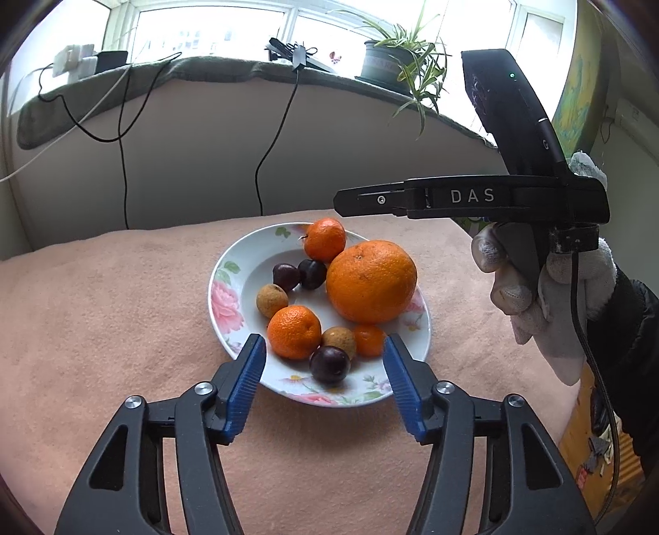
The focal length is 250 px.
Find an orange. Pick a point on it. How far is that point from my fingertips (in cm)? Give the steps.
Where the fingertips would meet: at (324, 339), depth ≈ 13.1 cm
Orange: at (371, 279), depth ≈ 17.6 cm
Forward = object depth - fingertip depth = 17.6 - 13.1 = 4.5 cm
Right of the fingertips ≈ 3.3 cm
Down from the fingertips ≈ -3.1 cm
Straight-line distance = √(forward² + right² + down²) = √(4.5² + 3.3² + (-3.1)²) = 6.4 cm
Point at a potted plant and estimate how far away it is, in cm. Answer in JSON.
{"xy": [410, 63], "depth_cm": 32.0}
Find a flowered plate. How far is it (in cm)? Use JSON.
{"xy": [243, 268], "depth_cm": 20.6}
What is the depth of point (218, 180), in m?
0.367
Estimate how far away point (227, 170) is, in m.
0.363
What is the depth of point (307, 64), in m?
0.467
